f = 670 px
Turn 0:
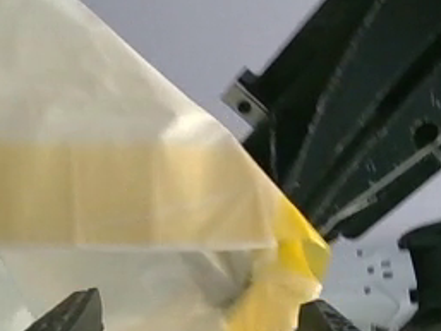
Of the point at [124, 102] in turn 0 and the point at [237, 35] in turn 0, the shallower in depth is the point at [124, 102] in turn 0.
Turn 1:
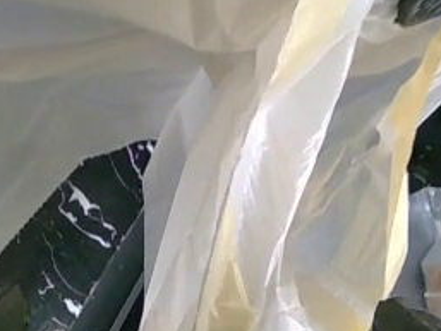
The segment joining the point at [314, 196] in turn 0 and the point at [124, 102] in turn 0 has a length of 68 mm.
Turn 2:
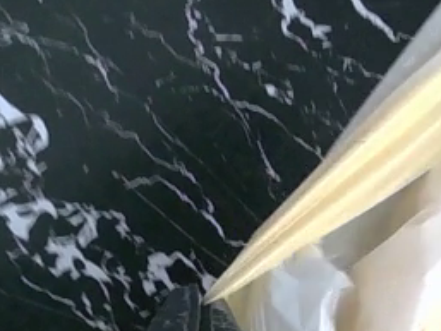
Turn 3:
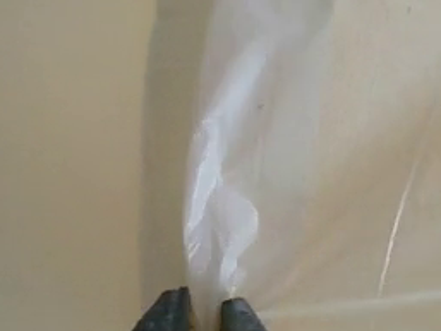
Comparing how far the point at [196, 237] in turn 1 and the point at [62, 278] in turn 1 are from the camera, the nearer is the point at [196, 237] in turn 1.
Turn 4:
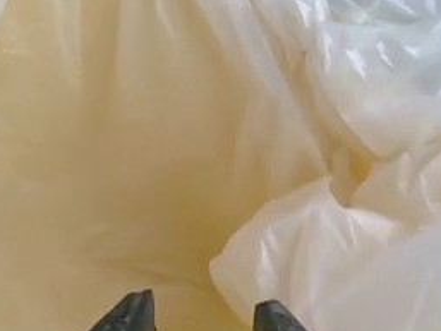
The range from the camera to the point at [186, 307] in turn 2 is 129 mm.
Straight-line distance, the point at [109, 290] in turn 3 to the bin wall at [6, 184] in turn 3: 45 mm.
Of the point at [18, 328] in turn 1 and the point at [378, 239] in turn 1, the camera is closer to the point at [18, 328] in turn 1.
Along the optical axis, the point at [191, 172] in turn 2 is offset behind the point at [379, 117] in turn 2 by 246 mm.
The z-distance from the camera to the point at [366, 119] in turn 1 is 215 mm.
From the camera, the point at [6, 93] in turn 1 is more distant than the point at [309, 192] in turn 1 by 100 mm.
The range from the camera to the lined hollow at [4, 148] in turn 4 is 303 mm.
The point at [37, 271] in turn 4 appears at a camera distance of 372 mm.
